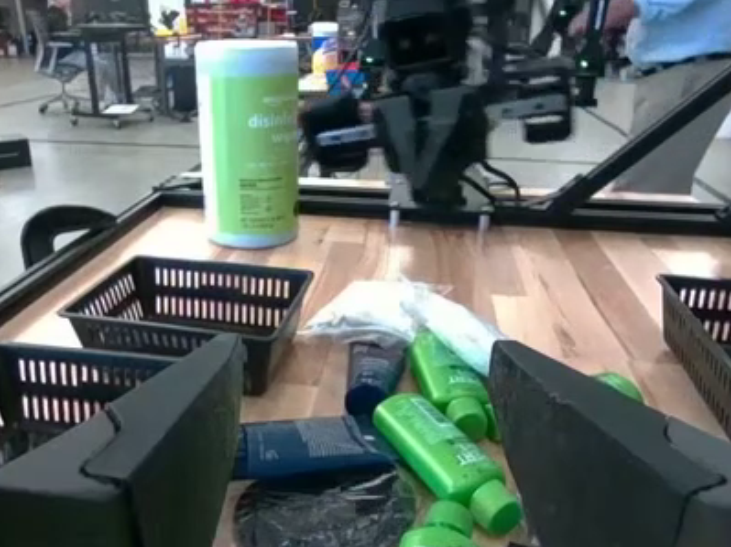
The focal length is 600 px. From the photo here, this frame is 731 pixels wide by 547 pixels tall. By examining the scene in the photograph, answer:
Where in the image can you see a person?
[695, 4]

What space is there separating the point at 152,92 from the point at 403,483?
17.005 ft

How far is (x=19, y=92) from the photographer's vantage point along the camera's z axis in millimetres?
4580

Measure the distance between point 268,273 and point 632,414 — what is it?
410 millimetres

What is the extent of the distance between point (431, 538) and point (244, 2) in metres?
4.562

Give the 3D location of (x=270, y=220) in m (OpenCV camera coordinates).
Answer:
(-0.106, -0.059, 0.653)

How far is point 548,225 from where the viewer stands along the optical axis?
75.4 cm

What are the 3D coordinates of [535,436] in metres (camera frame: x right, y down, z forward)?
(0.025, 0.024, 0.090)

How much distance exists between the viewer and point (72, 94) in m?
4.868

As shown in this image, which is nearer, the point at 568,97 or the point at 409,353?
the point at 568,97

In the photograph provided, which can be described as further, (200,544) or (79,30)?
(79,30)

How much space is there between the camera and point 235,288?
47.9cm

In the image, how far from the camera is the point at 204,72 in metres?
0.599

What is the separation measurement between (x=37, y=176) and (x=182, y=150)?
1.074m

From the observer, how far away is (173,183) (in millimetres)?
815

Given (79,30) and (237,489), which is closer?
(237,489)

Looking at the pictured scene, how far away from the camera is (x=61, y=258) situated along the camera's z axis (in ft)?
1.895

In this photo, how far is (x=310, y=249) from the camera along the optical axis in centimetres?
66.1
